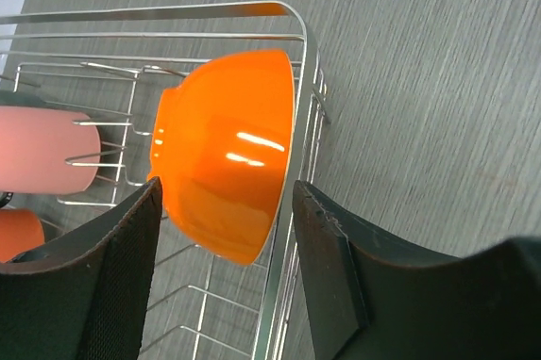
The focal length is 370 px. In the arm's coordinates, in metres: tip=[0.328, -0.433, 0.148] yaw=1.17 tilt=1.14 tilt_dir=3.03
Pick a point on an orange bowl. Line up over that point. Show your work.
Orange bowl: pixel (221, 145)
Going straight down, the gripper lands at: (241, 188)
Error right in the image ≈ -0.006 m
Error up in the image ≈ 0.018 m
Image right, in the arm's axes = (cos(yaw), sin(yaw)) = (cos(1.17), sin(1.17)) = (0.390, 0.921)
Image up, in the arm's axes = (-sin(yaw), cos(yaw)) = (-0.921, 0.390)
Move = error right * image right + error up * image up = -0.006 * (0.390, 0.921) + 0.018 * (-0.921, 0.390) = (-0.019, 0.001) m
Goal = tip + move = (0.328, -0.433) + (-0.019, 0.001) = (0.309, -0.432) m
Distance to move = sqrt((-0.019)^2 + 0.001^2) = 0.019 m
Lined up already (within 0.02 m)? 0.019 < 0.02, so yes
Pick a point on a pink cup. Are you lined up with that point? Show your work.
Pink cup: pixel (8, 149)
Going straight down, the gripper lands at: (241, 188)
Error right in the image ≈ -0.208 m
Error up in the image ≈ 0.034 m
Image right, in the arm's axes = (cos(yaw), sin(yaw)) = (cos(1.17), sin(1.17)) = (0.390, 0.921)
Image up, in the arm's axes = (-sin(yaw), cos(yaw)) = (-0.921, 0.390)
Move = error right * image right + error up * image up = -0.208 * (0.390, 0.921) + 0.034 * (-0.921, 0.390) = (-0.112, -0.178) m
Goal = tip + move = (0.328, -0.433) + (-0.112, -0.178) = (0.216, -0.611) m
Distance to move = sqrt((-0.112)^2 + (-0.178)^2) = 0.210 m
Lined up (within 0.02 m)? 0.210 >= 0.02, so no
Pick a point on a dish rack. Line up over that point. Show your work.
Dish rack: pixel (218, 312)
Going straight down, the gripper lands at: (241, 188)
Error right in the image ≈ -0.091 m
Error up in the image ≈ -0.090 m
Image right, in the arm's axes = (cos(yaw), sin(yaw)) = (cos(1.17), sin(1.17)) = (0.390, 0.921)
Image up, in the arm's axes = (-sin(yaw), cos(yaw)) = (-0.921, 0.390)
Move = error right * image right + error up * image up = -0.091 * (0.390, 0.921) + (-0.090) * (-0.921, 0.390) = (0.047, -0.119) m
Goal = tip + move = (0.328, -0.433) + (0.047, -0.119) = (0.375, -0.552) m
Distance to move = sqrt(0.047^2 + (-0.119)^2) = 0.128 m
Lined up already (within 0.02 m)? 0.128 >= 0.02, so no
